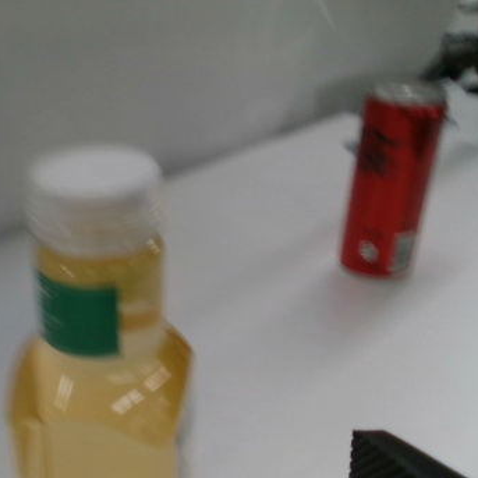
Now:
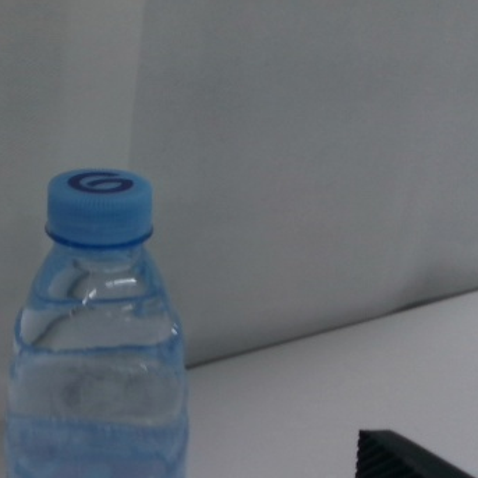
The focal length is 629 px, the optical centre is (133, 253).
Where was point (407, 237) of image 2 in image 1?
[137, 133]
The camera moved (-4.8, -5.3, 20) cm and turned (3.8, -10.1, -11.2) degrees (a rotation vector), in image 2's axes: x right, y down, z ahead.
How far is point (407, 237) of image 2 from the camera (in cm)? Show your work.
In image 1: (137, 133)
Lens distortion: small
Without the rotation = (137, 133) rotated by (-3.8, 10.1, 11.2) degrees = (267, 188)
Parallax in x = 267 - 407 = -140 px
Pixels from centre = 267 - 133 = 134 px
Depth = (focal length × move right - pixels from centre × move ahead) / parallax = (629 × (-4.8) - 134 × 20) / (-140) = (-3019.2 - 2680) / (-140) = -5699.2 / (-140) = 40.7 cm
